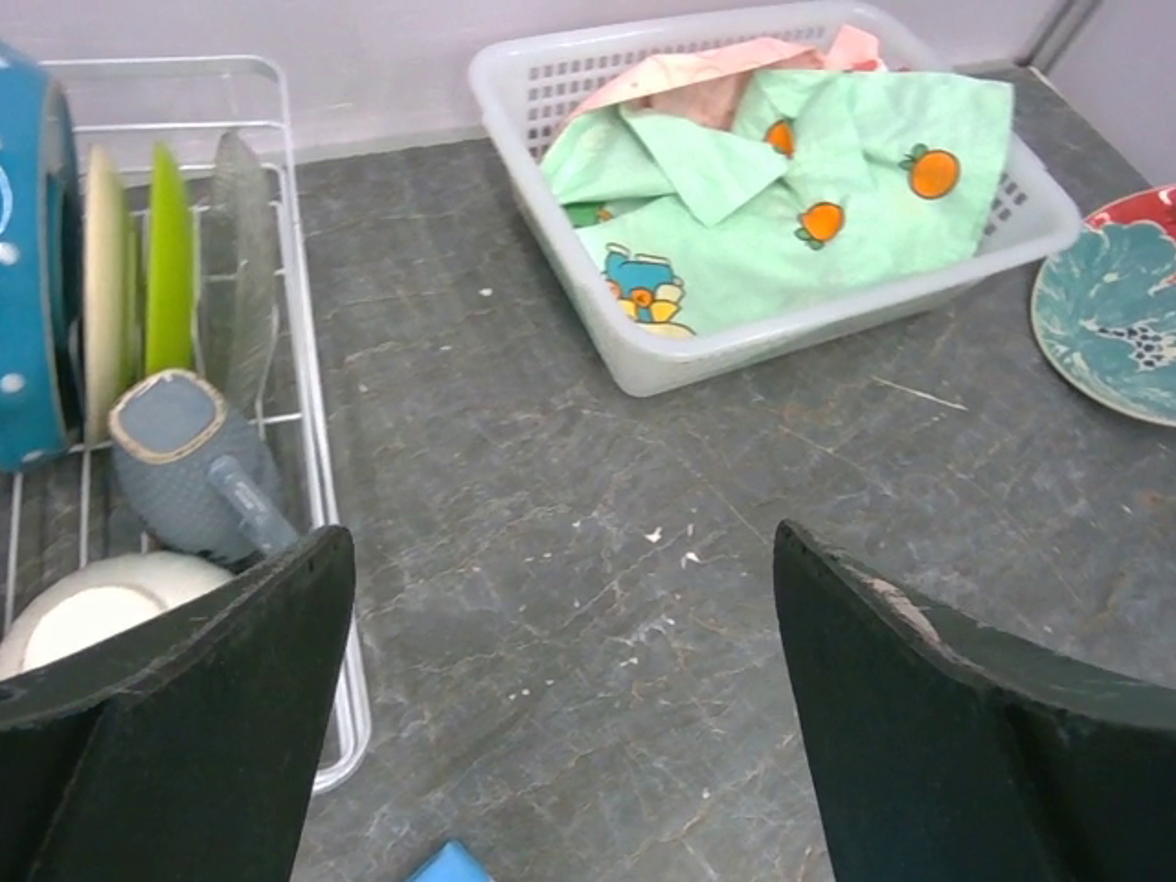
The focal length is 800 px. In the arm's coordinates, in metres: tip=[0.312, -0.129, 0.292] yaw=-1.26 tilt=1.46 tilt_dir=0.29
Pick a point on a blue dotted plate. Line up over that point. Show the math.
Blue dotted plate: at (10, 260)
Going straight down, the gripper lands at: (488, 794)
Error right in the picture ≈ -0.195 m
Error up in the picture ≈ 0.154 m
Picture right, in the arm's axes = (cos(yaw), sin(yaw)) = (cos(-1.26), sin(-1.26)) = (0.306, -0.952)
Picture up, in the arm's axes = (-sin(yaw), cos(yaw)) = (0.952, 0.306)
Move = error right × picture right + error up × picture up = -0.195 × (0.306, -0.952) + 0.154 × (0.952, 0.306) = (0.087, 0.233) m
Target = tip + move = (0.312, -0.129) + (0.087, 0.233) = (0.399, 0.104) m
Distance to move = √(0.087² + 0.233²) = 0.249 m
Already lined up (within 0.02 m)? 0.249 ≥ 0.02, so no
